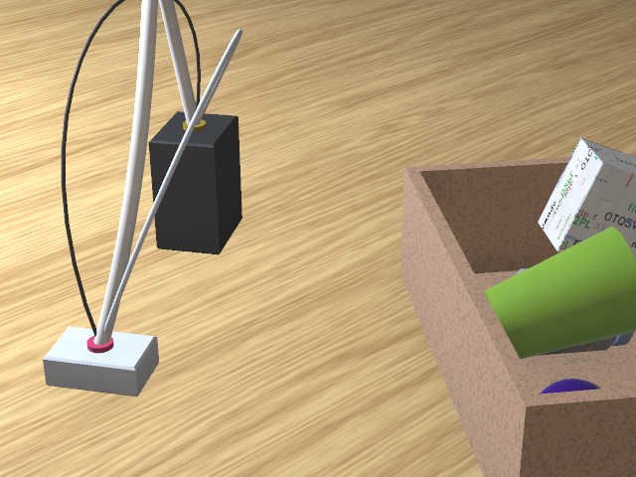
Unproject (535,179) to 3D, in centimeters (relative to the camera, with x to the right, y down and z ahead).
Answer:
(21.3, -5.8, 110.7)

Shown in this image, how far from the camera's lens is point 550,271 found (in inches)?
33.48

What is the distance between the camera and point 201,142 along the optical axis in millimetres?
1142

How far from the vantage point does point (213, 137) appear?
115.3 centimetres

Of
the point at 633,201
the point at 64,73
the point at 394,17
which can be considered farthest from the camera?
the point at 394,17

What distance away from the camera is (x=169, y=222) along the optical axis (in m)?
1.19

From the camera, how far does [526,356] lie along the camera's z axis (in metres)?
0.86

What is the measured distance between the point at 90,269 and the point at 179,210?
109 millimetres

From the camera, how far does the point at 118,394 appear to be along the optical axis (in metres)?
0.96

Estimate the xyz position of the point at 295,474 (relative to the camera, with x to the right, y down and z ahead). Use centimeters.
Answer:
(-1.7, 18.2, 86.9)

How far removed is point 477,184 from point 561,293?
28.0 centimetres

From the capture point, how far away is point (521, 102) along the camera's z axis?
1.60 meters

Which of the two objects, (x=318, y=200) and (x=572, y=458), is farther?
(x=318, y=200)

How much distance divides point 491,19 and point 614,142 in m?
0.57

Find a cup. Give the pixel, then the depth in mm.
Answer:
(569,297), 837 mm

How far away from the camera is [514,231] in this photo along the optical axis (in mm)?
1130

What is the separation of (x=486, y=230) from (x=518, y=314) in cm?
29.0

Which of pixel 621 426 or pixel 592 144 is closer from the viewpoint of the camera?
pixel 621 426
